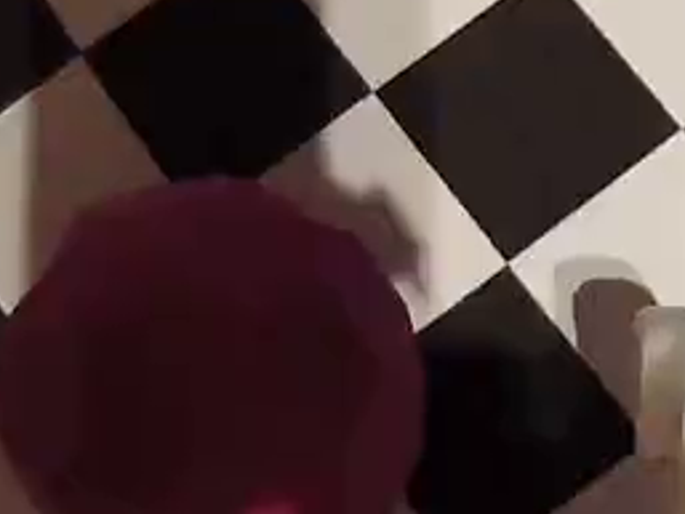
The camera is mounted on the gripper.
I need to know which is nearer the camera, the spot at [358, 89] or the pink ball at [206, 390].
pink ball at [206, 390]
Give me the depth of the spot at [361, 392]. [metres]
0.105
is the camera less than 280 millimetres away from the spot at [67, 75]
Yes
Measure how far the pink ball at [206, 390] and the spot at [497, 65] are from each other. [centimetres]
4.8
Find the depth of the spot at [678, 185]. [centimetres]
13.1
